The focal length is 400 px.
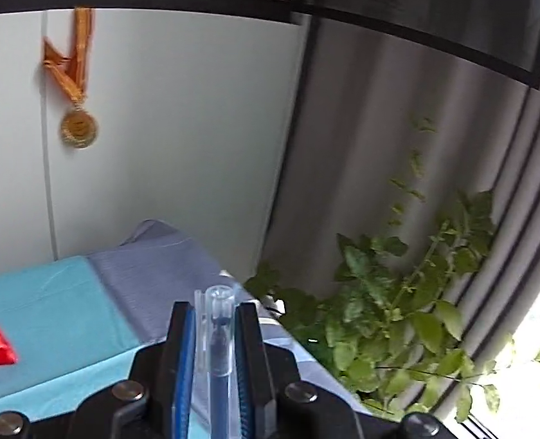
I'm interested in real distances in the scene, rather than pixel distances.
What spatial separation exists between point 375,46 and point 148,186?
54.4cm

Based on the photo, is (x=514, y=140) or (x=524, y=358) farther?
(x=524, y=358)

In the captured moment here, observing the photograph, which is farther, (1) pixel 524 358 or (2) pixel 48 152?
(1) pixel 524 358

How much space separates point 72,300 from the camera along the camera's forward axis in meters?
0.411

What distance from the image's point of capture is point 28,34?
0.449 metres

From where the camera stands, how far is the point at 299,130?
94.8 cm

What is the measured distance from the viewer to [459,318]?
0.634 m

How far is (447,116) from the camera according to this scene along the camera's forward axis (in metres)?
0.651

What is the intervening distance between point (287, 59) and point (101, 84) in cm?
40.0

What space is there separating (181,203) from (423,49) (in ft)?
1.921

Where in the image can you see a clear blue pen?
(219, 394)

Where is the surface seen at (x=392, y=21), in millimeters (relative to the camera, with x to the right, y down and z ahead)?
(231, -353, 628)

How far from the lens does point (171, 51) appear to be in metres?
0.620

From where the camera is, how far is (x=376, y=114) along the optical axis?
0.780 metres

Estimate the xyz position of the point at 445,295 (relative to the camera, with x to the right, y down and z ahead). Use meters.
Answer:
(0.358, 0.152, 0.735)

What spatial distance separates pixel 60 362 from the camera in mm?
336

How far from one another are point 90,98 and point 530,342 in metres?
0.929
